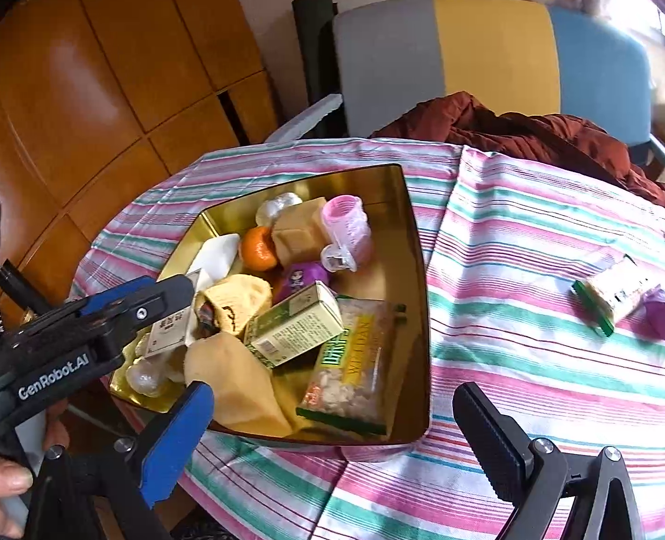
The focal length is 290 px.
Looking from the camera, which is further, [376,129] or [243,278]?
[376,129]

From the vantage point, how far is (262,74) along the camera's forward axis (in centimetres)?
117.8

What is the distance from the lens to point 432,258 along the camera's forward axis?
0.262 meters

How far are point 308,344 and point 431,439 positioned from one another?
11.0 centimetres

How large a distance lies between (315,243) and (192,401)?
18.7cm

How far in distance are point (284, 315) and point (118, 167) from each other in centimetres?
93.0

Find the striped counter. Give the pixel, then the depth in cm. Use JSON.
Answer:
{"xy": [521, 299], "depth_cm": 20.7}

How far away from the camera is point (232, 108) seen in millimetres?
1071

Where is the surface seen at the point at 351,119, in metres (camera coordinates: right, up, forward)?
(0.069, 0.570, 0.980)

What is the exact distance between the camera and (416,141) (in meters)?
0.455

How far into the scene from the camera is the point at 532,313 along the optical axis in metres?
0.195

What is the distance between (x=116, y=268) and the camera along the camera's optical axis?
474 mm

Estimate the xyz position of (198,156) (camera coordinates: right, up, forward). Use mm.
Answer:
(-533, 469, 1004)

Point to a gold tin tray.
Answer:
(421, 299)

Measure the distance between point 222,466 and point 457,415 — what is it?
184 millimetres

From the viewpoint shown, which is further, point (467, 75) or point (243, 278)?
point (467, 75)

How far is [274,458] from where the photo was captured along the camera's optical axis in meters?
0.171

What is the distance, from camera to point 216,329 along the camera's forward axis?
21.5cm

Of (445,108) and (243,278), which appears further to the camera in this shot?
(445,108)
